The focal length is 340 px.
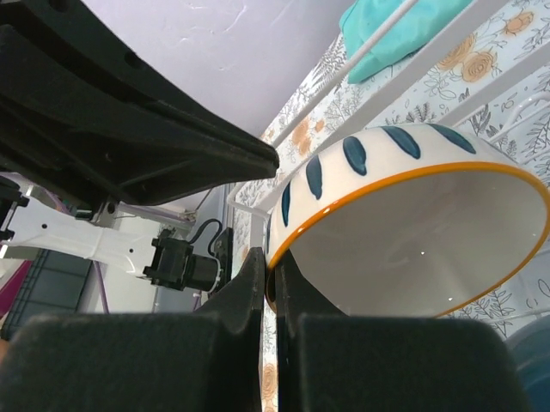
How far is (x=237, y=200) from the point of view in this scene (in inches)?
27.29

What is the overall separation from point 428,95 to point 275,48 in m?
0.361

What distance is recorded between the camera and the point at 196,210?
38.03 inches

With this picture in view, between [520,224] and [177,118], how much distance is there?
0.154 m

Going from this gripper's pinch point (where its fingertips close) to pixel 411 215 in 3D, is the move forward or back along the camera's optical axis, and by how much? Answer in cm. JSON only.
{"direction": "forward", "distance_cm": 2.3}

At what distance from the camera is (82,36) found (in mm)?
132

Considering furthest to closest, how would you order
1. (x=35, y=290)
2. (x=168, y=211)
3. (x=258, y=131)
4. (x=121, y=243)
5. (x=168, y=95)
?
1. (x=35, y=290)
2. (x=168, y=211)
3. (x=258, y=131)
4. (x=121, y=243)
5. (x=168, y=95)

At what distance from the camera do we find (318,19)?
565 mm

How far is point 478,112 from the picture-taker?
0.275m

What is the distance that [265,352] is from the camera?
87 mm

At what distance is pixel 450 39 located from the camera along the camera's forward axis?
0.184 m

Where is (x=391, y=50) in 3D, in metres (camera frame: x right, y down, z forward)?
(0.129, -0.177, 0.371)

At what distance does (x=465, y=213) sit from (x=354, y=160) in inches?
3.26

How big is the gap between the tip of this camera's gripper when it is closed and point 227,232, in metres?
0.530

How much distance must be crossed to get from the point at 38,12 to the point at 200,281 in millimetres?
516

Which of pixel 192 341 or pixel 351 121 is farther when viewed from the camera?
pixel 351 121

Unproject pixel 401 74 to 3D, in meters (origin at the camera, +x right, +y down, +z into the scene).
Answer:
(0.077, -0.083, 0.204)

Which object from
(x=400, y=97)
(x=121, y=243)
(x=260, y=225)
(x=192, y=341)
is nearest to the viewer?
(x=192, y=341)

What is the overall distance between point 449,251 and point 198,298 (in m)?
0.606

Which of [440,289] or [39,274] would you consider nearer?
[440,289]

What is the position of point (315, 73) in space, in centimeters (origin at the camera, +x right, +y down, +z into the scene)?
(6.9, -23.2, 57.2)

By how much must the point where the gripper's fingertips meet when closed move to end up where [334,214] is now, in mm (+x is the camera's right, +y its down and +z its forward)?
(31, -17, 18)

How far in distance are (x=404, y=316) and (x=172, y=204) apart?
0.851 m

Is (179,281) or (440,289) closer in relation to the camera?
(440,289)

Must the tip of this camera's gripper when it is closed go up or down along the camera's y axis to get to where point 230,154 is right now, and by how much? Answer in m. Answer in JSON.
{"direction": "up", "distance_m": 0.045}

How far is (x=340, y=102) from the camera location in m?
0.469

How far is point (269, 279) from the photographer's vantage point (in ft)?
0.334
